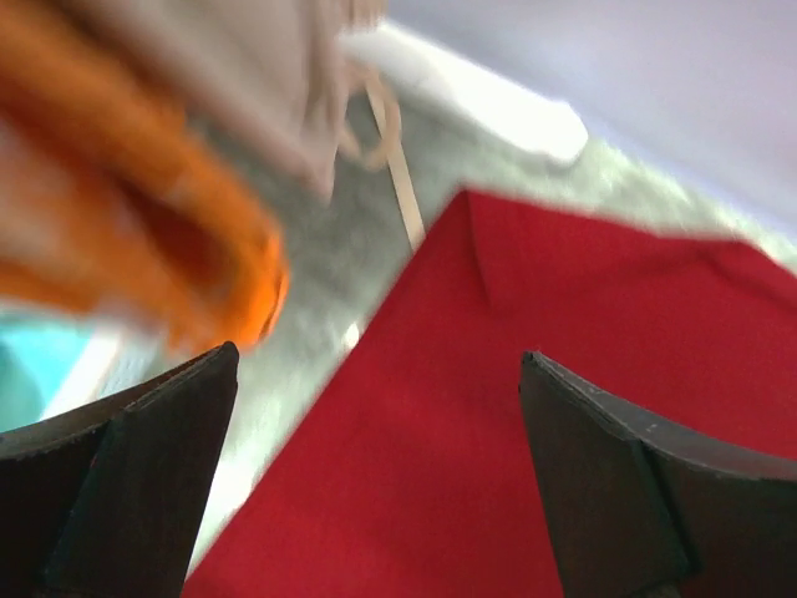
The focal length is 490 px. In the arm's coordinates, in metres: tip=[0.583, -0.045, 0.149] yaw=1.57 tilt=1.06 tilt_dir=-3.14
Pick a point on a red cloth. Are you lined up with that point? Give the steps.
Red cloth: pixel (400, 492)
Where the gripper would land if lowered vertically: (387, 375)
Gap right in the image ≈ 0.008 m
Gap up in the image ≈ -0.064 m
Image right, in the arm's axes = (cos(yaw), sin(yaw)) = (cos(1.57), sin(1.57)) = (0.001, 1.000)
Image up, in the arm's axes = (-sin(yaw), cos(yaw)) = (-1.000, 0.001)
Move = gap right * image right + gap up * image up = 0.008 * (0.001, 1.000) + (-0.064) * (-1.000, 0.001) = (0.064, 0.008) m
New position = tip + move = (0.583, -0.045) + (0.064, 0.008) = (0.647, -0.037) m
Length of the move = sqrt(0.064^2 + 0.008^2) = 0.064 m
Lined up (within 0.02 m)? 0.064 >= 0.02, so no
